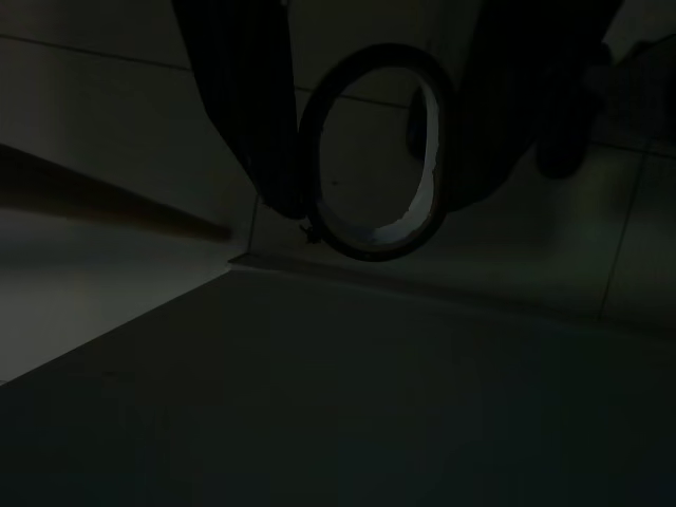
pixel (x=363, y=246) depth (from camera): 9.5 cm
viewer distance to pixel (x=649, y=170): 52.0 cm
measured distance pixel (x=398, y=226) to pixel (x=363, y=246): 1.1 cm
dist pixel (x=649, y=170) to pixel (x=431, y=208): 56.9 cm
